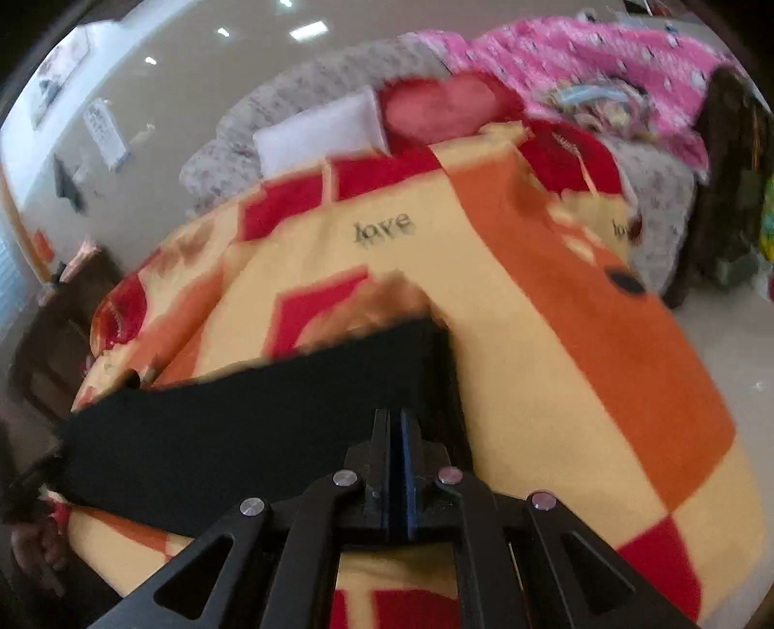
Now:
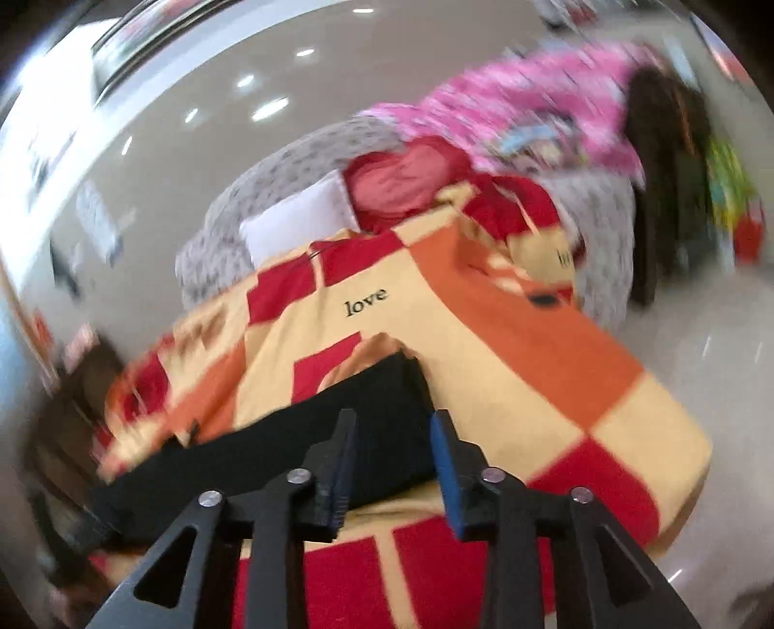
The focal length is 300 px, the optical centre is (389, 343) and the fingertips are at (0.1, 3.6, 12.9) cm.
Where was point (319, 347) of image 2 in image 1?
[311, 279]
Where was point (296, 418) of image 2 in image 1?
[280, 381]
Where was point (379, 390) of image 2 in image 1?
[395, 367]
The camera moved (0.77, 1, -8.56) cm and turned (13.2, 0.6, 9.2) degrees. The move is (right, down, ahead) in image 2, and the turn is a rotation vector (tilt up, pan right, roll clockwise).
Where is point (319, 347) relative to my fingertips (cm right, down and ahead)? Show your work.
Same point in image 1: (311, 279)
Lens distortion: too large to triangulate
Depth ≈ 34.8 cm
Right of the camera = (x - centre x) × depth / focal length = (319 - 389) × 34.8 / 300 = -8.1 cm
Down from the camera = (y - centre y) × depth / focal length = (347 - 343) × 34.8 / 300 = 0.5 cm
Offset = (right, down, depth) - fingertips = (-8.1, 0.5, 34.8) - (0.1, 3.6, 12.9) = (-8.2, -3.1, 21.9) cm
Is that point where the fingertips would close? no
